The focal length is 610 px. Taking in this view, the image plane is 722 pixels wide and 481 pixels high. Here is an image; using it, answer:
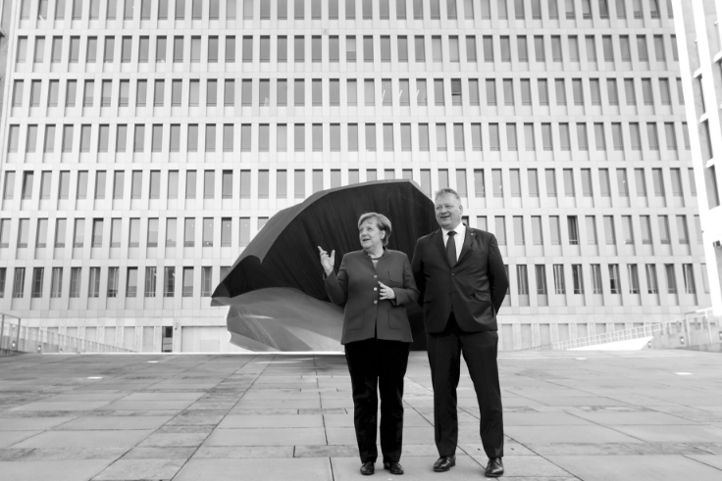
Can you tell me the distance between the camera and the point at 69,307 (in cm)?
4120

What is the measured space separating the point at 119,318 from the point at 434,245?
134ft

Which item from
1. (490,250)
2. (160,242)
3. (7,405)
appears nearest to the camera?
(490,250)

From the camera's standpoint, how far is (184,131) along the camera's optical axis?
43.7 metres

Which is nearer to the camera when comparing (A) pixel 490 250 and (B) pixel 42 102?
(A) pixel 490 250

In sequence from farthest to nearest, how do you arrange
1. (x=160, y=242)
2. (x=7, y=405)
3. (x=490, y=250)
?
(x=160, y=242) → (x=7, y=405) → (x=490, y=250)

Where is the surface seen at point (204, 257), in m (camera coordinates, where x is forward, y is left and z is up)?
(41.93, 10.87, -1.16)

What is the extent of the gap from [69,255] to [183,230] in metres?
8.03

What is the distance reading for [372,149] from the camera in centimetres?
4387

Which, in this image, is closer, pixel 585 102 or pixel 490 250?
pixel 490 250

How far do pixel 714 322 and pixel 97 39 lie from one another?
43.6 meters

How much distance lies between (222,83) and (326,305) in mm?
32456

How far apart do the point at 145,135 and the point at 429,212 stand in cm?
3345

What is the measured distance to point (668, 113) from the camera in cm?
4459

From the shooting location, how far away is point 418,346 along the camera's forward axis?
1718 cm

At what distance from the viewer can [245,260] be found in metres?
16.7

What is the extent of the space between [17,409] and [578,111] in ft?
146

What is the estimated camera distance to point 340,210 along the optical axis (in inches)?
613

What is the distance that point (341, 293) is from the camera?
4.07 meters

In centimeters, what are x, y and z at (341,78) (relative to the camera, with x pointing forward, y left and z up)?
(4510, 143, 1201)

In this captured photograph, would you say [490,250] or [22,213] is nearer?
[490,250]

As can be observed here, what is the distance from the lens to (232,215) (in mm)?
42520

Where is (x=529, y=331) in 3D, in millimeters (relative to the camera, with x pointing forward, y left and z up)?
(41623, -11502, -6242)
